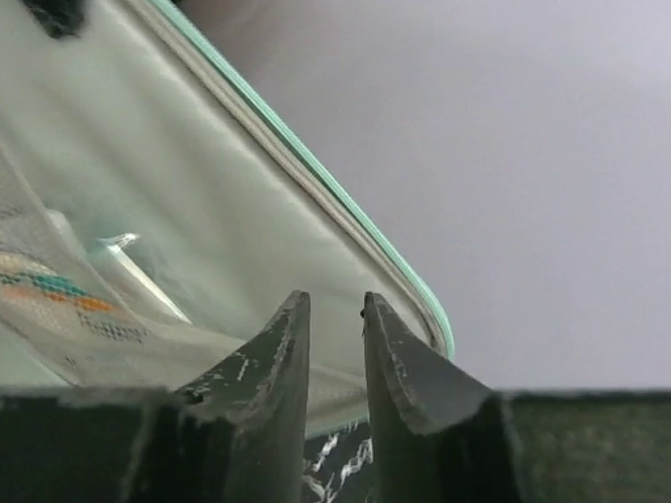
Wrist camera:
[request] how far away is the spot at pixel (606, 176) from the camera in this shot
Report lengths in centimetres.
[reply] 46.4 cm
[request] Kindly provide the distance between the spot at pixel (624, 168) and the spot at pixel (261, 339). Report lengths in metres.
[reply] 0.456 m
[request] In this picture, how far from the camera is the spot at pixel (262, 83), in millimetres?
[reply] 657 mm
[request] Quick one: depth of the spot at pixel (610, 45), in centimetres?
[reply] 44.7 cm
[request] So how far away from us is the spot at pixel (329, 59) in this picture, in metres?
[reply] 0.600 m
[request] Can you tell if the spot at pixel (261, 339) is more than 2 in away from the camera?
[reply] yes
